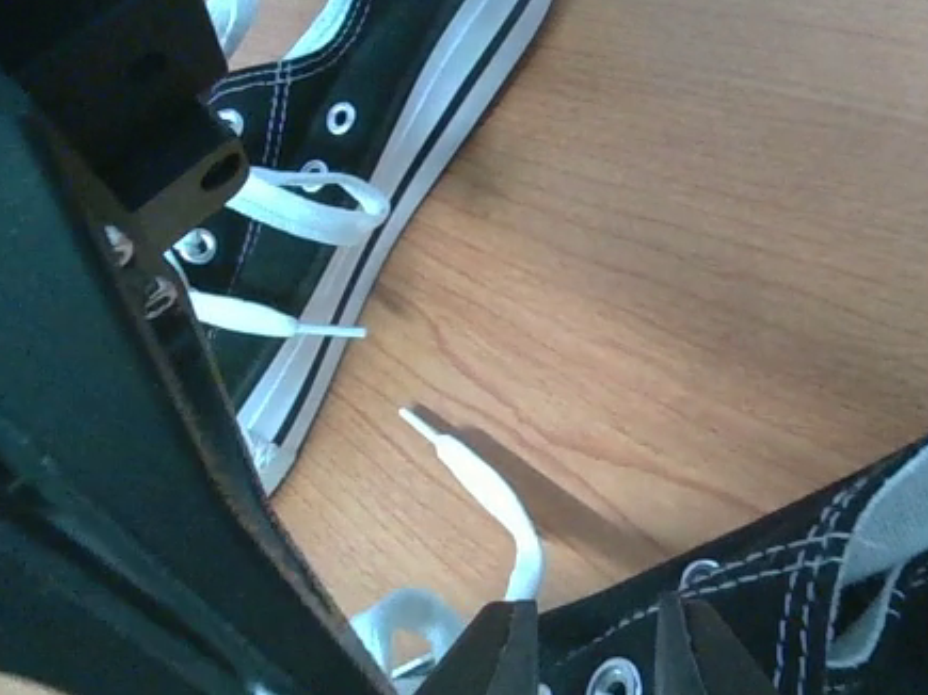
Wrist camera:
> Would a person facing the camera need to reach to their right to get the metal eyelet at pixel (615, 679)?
no
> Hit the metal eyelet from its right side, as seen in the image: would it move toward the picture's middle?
yes
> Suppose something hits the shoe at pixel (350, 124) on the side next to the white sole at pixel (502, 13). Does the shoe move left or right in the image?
left
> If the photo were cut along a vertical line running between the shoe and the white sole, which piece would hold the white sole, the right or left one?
right
